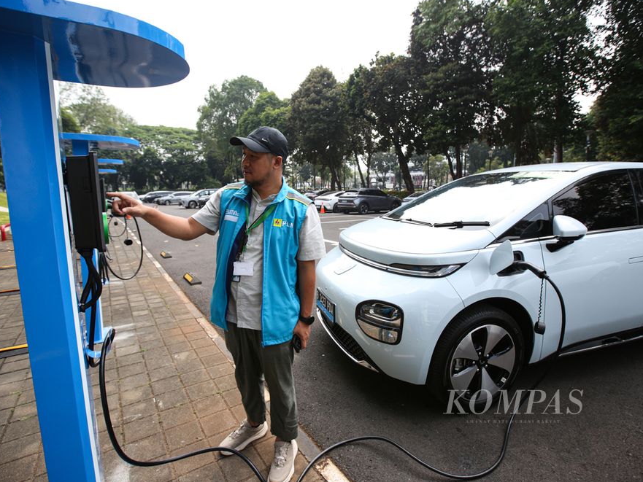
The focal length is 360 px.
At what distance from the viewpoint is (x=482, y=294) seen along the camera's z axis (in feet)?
7.35

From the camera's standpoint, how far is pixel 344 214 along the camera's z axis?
19687mm

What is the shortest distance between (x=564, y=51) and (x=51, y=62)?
684 inches

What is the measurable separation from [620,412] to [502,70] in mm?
17108

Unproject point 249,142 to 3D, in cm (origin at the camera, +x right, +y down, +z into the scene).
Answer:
(-34, -48, 175)

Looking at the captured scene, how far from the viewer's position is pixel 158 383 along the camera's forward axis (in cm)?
286

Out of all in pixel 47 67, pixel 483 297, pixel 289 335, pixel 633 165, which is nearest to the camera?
pixel 47 67

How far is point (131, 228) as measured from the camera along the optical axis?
51.9 feet

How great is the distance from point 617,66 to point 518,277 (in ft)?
47.1

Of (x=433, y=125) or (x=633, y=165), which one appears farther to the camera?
(x=433, y=125)

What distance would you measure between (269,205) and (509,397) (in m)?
2.24

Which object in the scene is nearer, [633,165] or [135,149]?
[633,165]

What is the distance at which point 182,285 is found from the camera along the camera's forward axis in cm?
580

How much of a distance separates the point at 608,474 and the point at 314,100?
2825 cm

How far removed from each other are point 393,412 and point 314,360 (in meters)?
0.96

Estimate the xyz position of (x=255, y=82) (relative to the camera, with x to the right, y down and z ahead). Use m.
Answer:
(-8.74, -20.98, 47.75)

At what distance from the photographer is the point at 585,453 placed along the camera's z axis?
2073mm

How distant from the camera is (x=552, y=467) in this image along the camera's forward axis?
1983 millimetres

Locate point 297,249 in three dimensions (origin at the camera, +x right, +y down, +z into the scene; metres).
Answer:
(-0.12, 0.04, 1.88)

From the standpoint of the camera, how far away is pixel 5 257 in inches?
324

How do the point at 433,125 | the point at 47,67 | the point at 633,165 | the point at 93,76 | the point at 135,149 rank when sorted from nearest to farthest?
the point at 47,67 < the point at 93,76 < the point at 633,165 < the point at 135,149 < the point at 433,125

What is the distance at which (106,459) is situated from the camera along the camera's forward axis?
2.12m
